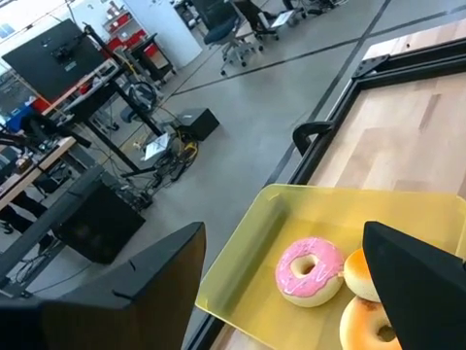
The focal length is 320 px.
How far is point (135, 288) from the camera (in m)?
0.061
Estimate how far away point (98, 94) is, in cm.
304.5
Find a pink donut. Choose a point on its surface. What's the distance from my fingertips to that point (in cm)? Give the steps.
Where the fingertips would meet: at (286, 233), depth ≈ 11.0 cm
Pink donut: at (309, 267), depth ≈ 37.2 cm
Ahead = object depth - fingertip depth = 37.2 - 11.0 = 26.2 cm
Right of the fingertips ≈ 5.2 cm
Down from the fingertips ≈ 8.7 cm
Straight-line distance = √(ahead² + right² + down²) = √(26.2² + 5.2² + 8.7²) = 28.1 cm
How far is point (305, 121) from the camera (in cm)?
252.9
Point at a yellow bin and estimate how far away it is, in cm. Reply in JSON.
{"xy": [294, 213], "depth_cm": 45.5}
